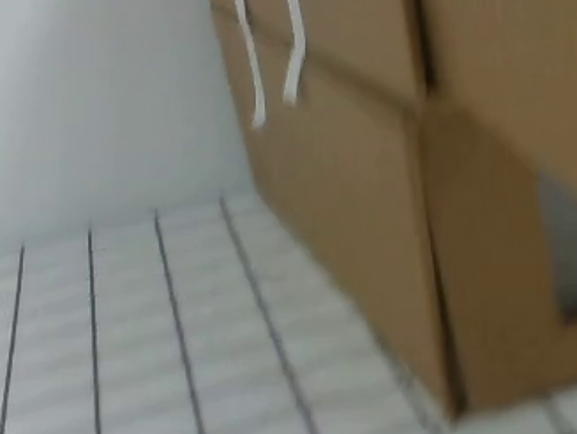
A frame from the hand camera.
what is distance of pixel (25,256) to the camera
A: 968mm
B: 685mm
B
Looking at this photo, is pixel (249,145) farther from the camera than pixel (295,20)?
A: No
B: Yes
B
Give the depth of pixel (450,295) relative to the camera.
A: 825mm
B: 392mm
C: 3662mm
D: 1738mm
B
Pixel (394,413) — depth?
A: 1657mm
B: 841mm
C: 426mm
C
